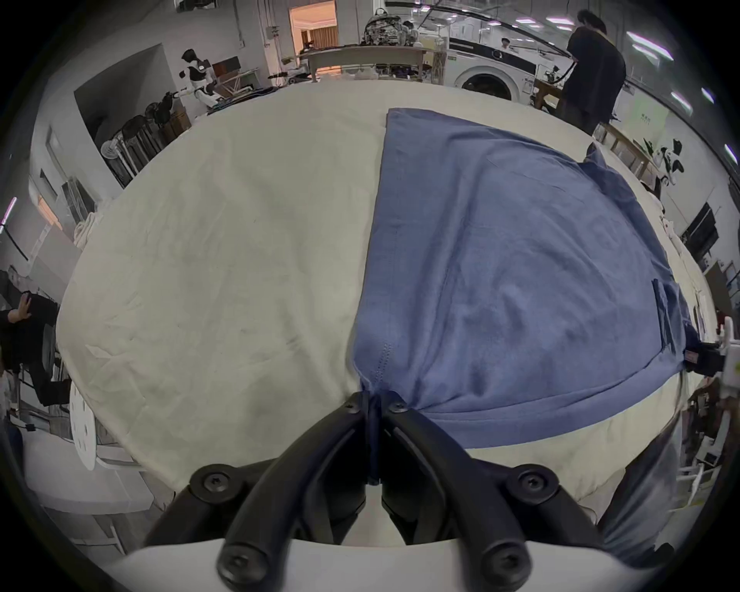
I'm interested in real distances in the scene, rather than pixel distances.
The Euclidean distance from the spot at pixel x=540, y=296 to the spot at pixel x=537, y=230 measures 8.2 centimetres.
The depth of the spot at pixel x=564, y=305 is 18.1 centimetres.
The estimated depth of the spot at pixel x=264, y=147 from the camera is 25.6 centimetres.
